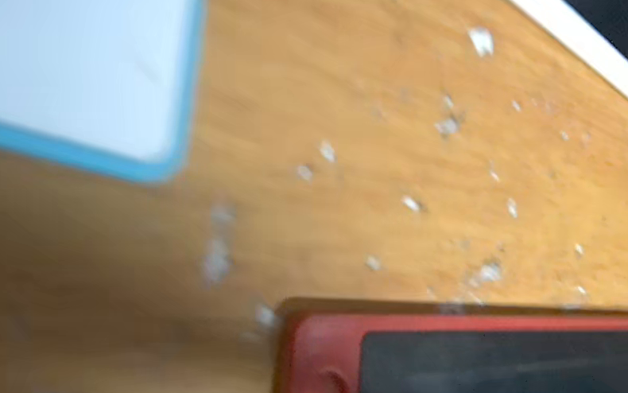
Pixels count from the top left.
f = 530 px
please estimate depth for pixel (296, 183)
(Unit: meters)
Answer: 0.103m
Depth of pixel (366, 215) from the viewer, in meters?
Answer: 0.110m
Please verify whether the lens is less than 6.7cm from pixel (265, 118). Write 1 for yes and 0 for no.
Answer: 0
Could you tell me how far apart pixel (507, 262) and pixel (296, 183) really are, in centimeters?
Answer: 6.4cm
